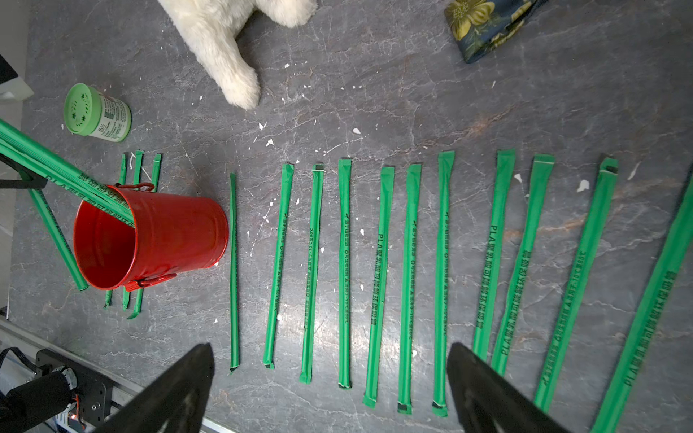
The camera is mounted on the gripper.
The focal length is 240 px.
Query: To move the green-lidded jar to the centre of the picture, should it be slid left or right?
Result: Right
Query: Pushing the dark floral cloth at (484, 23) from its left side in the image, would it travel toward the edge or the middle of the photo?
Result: The edge
